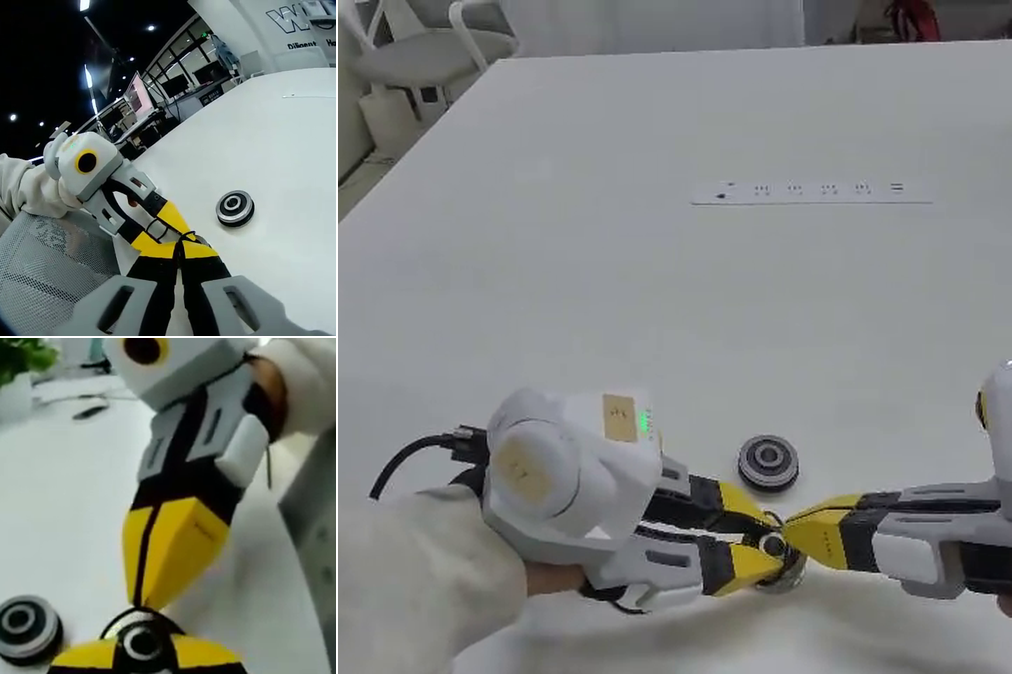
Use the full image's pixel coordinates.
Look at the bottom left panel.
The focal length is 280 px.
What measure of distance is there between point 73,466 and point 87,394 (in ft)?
2.217

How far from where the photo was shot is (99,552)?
0.206 metres

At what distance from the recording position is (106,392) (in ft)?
3.111

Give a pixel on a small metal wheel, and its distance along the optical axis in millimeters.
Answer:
(145, 644), 120 millimeters

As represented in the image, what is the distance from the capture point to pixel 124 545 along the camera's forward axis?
0.133 meters

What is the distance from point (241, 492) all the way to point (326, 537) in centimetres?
16.0

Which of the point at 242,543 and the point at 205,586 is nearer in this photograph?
the point at 205,586

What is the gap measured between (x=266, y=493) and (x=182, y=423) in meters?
0.165

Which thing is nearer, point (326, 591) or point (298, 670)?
point (298, 670)

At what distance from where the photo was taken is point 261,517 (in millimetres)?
250

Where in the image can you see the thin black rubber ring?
(113, 622)

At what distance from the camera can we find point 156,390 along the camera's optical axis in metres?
0.163

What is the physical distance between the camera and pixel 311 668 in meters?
0.122

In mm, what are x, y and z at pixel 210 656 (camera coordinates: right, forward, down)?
(16, 88, 53)

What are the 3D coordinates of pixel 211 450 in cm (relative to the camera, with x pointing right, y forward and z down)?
(2.0, 12.0, -2.4)

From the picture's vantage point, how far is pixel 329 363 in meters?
0.180

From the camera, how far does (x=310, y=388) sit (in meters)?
0.184

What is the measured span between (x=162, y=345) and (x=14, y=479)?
275 millimetres

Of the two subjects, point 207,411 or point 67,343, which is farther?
point 67,343
